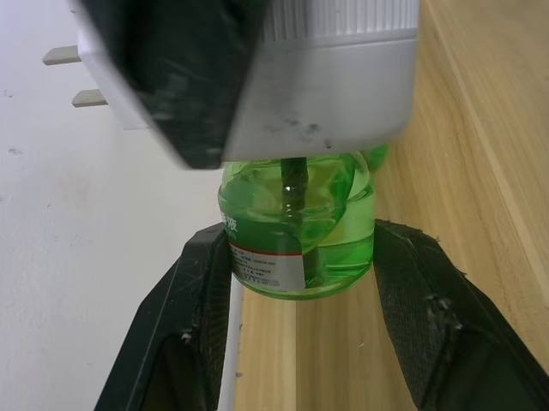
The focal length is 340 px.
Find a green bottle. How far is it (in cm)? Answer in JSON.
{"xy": [298, 214], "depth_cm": 7.6}
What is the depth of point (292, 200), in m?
0.077
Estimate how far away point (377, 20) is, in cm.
5.2
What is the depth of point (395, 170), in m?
0.241
